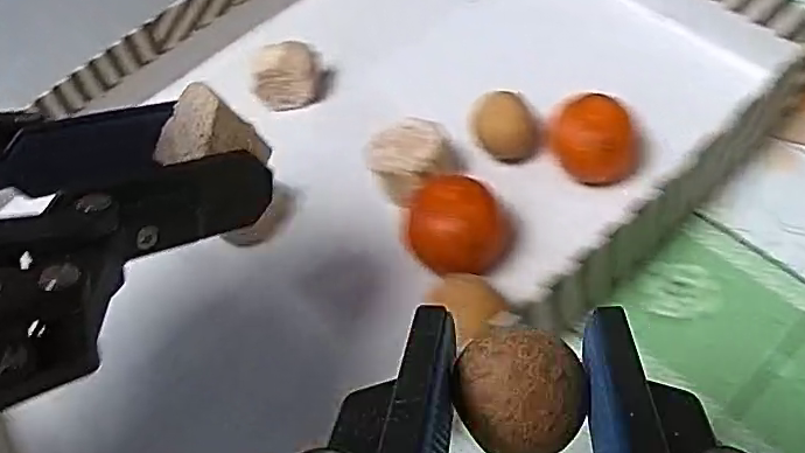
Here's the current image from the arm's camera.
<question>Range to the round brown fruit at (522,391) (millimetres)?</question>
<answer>106mm.</answer>
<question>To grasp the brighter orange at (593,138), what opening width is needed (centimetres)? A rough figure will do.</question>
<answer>3cm.</answer>
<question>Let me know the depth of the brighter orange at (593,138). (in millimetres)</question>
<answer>239mm.</answer>
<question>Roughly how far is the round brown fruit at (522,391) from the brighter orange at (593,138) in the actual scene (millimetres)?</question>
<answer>141mm.</answer>
